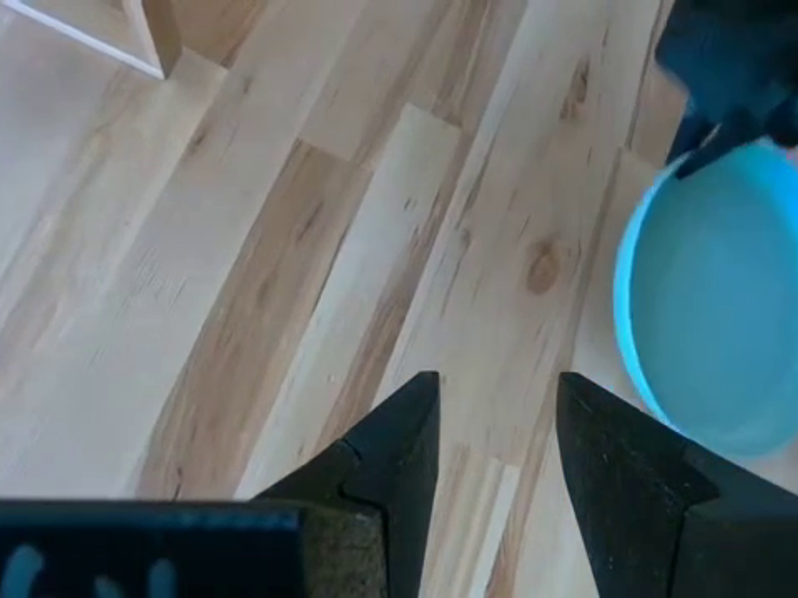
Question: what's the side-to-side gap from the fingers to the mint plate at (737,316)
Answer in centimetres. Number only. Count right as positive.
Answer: 17.2

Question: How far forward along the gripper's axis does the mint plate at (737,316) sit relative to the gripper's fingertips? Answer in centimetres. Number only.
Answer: 23.1

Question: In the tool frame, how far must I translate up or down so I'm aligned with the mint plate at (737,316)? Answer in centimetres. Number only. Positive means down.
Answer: 7.2

